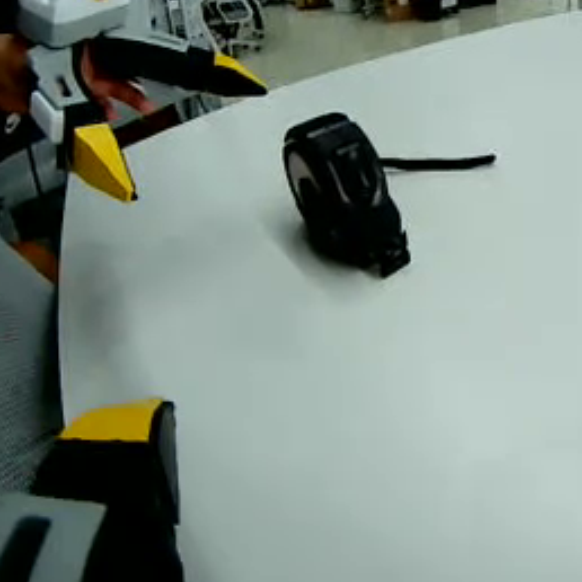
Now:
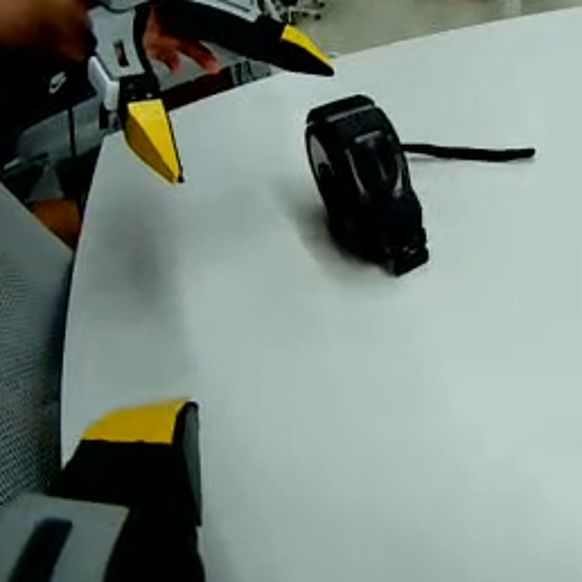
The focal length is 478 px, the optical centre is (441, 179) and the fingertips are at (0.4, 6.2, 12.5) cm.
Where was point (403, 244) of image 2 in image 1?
[386, 248]
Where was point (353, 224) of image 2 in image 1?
[337, 232]
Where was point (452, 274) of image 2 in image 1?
[433, 278]
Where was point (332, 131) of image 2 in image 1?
[314, 146]
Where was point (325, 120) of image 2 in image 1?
[306, 137]
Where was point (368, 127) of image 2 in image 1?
[348, 140]
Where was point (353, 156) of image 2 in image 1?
[335, 168]
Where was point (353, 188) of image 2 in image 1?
[337, 198]
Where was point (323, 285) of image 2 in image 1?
[308, 294]
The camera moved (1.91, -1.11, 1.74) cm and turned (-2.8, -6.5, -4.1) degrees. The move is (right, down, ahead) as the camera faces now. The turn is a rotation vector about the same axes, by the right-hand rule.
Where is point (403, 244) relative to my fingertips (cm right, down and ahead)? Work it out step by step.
In image 1: (386, 248)
Lens distortion: small
Corrected for the turn = (386, 248) rotated by (2.8, 6.5, 4.1) degrees = (437, 222)
Parallax in x = 437 - 403 = 34 px
Pixels from centre = 437 - 441 = -4 px
Depth = (focal length * move right - pixels from centre * move ahead) / parallax = (478 * 1.91 - (-4) * 1.74) / 34 = (912.98 - (-6.96)) / 34 = 919.94 / 34 = 27.1 cm
Right of the camera = (x - centre x) * depth / focal length = (403 - 441) * 27.1 / 478 = -2.2 cm
Down from the camera = (y - centre y) * depth / focal length = (244 - 179) * 27.1 / 478 = 3.7 cm
Offset = (right, down, depth) - fingertips = (-2.2, 3.7, 27.1) - (0.4, 6.2, 12.5) = (-2.6, -2.5, 14.6) cm
Between the fingers? no
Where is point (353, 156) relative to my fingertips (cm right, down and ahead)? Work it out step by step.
In image 1: (335, 168)
Lens distortion: small
Corrected for the turn = (335, 168) rotated by (2.8, 6.5, 4.1) degrees = (392, 139)
Parallax in x = 392 - 353 = 39 px
Pixels from centre = 392 - 441 = -49 px
Depth = (focal length * move right - pixels from centre * move ahead) / parallax = (478 * 1.91 - (-49) * 1.74) / 39 = (912.98 - (-85.26)) / 39 = 998.24 / 39 = 25.6 cm
Right of the camera = (x - centre x) * depth / focal length = (353 - 441) * 25.6 / 478 = -4.7 cm
Down from the camera = (y - centre y) * depth / focal length = (156 - 179) * 25.6 / 478 = -1.2 cm
Offset = (right, down, depth) - fingertips = (-4.7, -1.2, 25.6) - (0.4, 6.2, 12.5) = (-5.1, -7.4, 13.1) cm
Between the fingers? no
